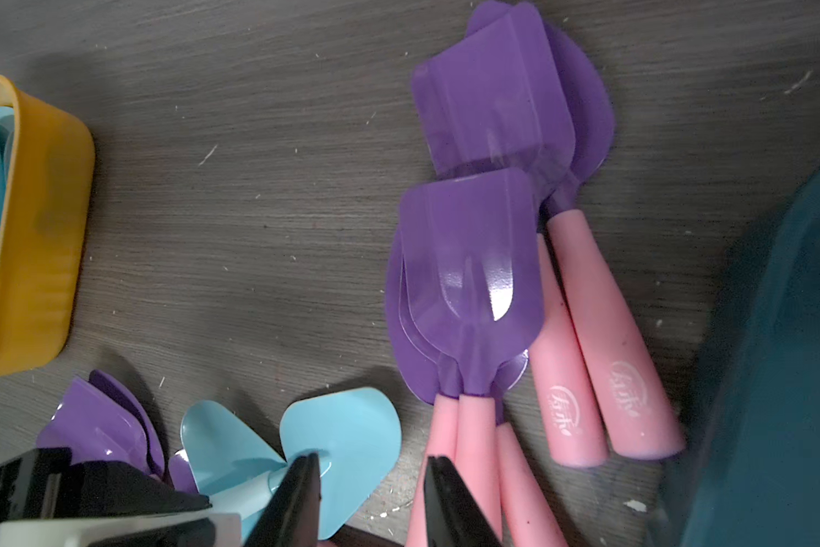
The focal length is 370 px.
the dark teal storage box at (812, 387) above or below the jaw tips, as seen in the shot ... above
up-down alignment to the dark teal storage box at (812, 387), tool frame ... 0.9 inches down
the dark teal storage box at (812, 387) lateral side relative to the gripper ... right
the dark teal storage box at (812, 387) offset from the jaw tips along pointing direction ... 2.1 inches
